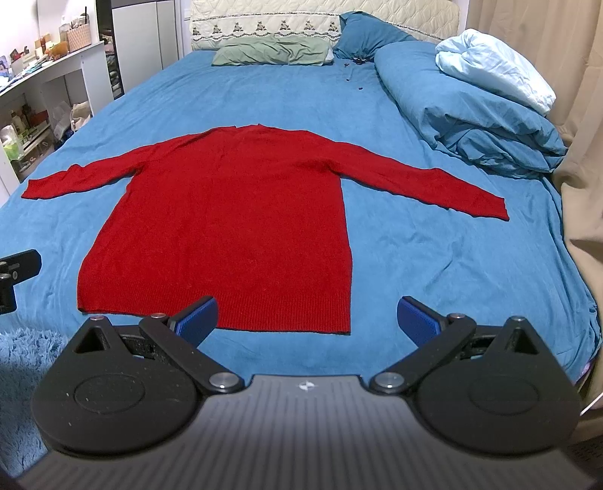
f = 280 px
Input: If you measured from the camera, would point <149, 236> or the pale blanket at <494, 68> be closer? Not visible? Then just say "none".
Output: point <149, 236>
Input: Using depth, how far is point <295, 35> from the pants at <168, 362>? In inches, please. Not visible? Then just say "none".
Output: none
